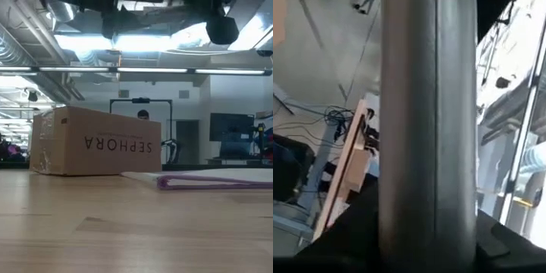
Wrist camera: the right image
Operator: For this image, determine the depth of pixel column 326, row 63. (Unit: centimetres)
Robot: 361
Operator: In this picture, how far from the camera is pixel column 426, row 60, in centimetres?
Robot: 7
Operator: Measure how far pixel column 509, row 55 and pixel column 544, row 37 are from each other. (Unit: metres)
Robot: 0.54
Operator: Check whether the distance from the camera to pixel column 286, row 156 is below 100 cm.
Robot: nope
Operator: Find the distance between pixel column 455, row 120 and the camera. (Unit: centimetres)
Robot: 7
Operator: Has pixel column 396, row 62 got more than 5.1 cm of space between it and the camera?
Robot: yep
